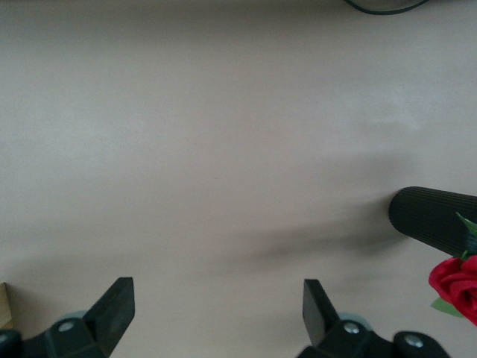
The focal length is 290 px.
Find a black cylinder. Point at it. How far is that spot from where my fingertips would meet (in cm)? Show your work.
Where the fingertips would meet: pixel (221, 285), depth ≈ 16.4 cm
Black cylinder: pixel (422, 214), depth ≈ 46.2 cm
Forward = object depth - fingertip depth = 46.2 - 16.4 = 29.8 cm
Right of the fingertips ≈ 30.6 cm
Down from the fingertips ≈ -0.4 cm
Straight-line distance = sqrt(forward^2 + right^2 + down^2) = sqrt(29.8^2 + 30.6^2 + (-0.4)^2) = 42.7 cm
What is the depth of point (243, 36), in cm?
52.6
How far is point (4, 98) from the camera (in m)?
0.520
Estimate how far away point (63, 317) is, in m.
0.560
